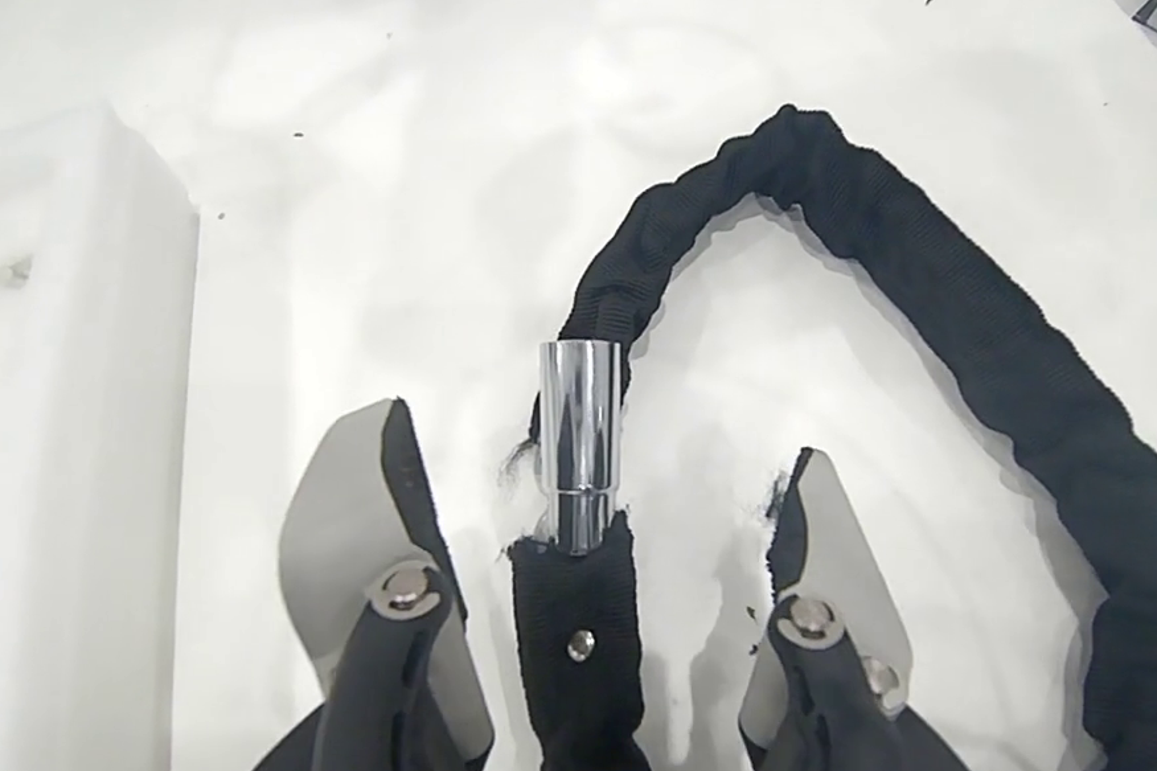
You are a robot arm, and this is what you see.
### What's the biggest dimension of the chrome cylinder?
About 4.9 cm

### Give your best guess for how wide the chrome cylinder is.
About 1.9 cm

